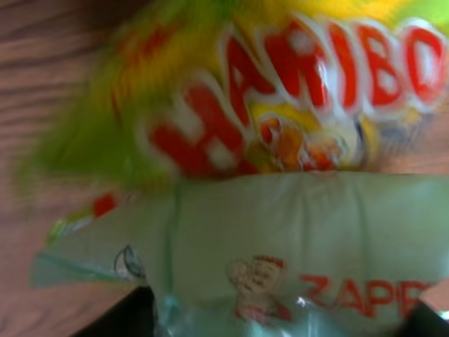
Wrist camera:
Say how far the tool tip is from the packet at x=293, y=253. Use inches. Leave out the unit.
0.9
